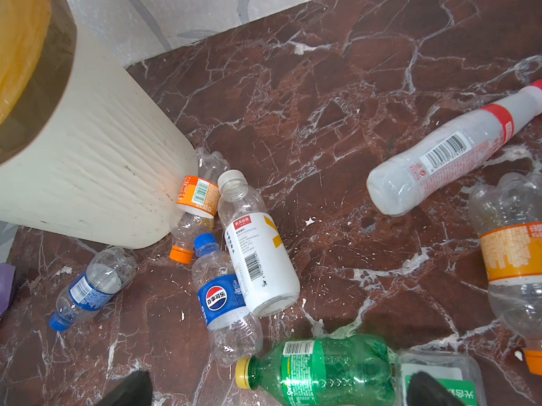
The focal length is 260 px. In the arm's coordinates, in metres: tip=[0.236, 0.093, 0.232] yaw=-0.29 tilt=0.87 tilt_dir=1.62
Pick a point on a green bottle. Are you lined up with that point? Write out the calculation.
Green bottle: at (322, 372)
Spot straight below the gripper: (345, 352)
Error right in the image ≈ -0.021 m
Error up in the image ≈ -0.017 m
Image right, in the arm's axes = (cos(yaw), sin(yaw)) = (cos(-0.29), sin(-0.29)) = (0.958, -0.286)
Image up, in the arm's axes = (-sin(yaw), cos(yaw)) = (0.286, 0.958)
Move = error right × image right + error up × image up = -0.021 × (0.958, -0.286) + (-0.017) × (0.286, 0.958) = (-0.025, -0.010) m
Target = tip + move = (0.236, 0.093) + (-0.025, -0.010) = (0.211, 0.083) m
Length of the move = √((-0.025)² + (-0.010)²) = 0.027 m
Lined up (within 0.02 m)? 0.027 ≥ 0.02, so no
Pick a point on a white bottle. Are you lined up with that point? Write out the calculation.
White bottle: at (453, 150)
Spot straight below the gripper: (345, 352)
Error right in the image ≈ 0.120 m
Error up in the image ≈ 0.177 m
Image right, in the arm's axes = (cos(yaw), sin(yaw)) = (cos(-0.29), sin(-0.29)) = (0.958, -0.286)
Image up, in the arm's axes = (-sin(yaw), cos(yaw)) = (0.286, 0.958)
Move = error right × image right + error up × image up = 0.120 × (0.958, -0.286) + 0.177 × (0.286, 0.958) = (0.166, 0.135) m
Target = tip + move = (0.236, 0.093) + (0.166, 0.135) = (0.402, 0.228) m
Length of the move = √(0.166² + 0.135²) = 0.214 m
Lined up (within 0.02 m)? 0.214 ≥ 0.02, so no
